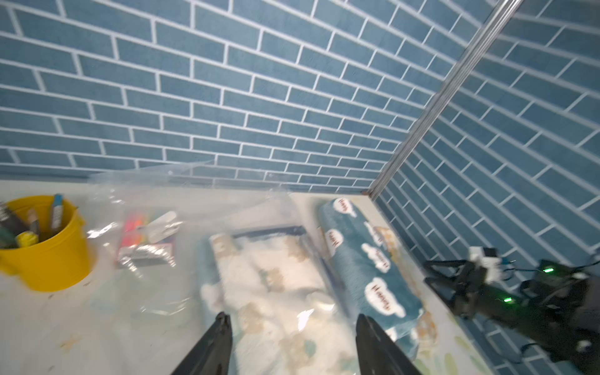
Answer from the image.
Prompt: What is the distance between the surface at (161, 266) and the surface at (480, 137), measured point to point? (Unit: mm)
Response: Roughly 830 millimeters in a straight line.

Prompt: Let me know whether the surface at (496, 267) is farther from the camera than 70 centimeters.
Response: no

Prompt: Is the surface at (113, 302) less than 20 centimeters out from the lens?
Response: no

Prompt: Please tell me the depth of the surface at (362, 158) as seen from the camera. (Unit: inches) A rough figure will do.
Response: Looks like 29 inches.

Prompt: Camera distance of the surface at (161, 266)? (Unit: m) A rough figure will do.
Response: Maybe 0.41 meters.

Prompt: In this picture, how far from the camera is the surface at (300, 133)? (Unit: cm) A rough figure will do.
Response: Around 60 centimeters.

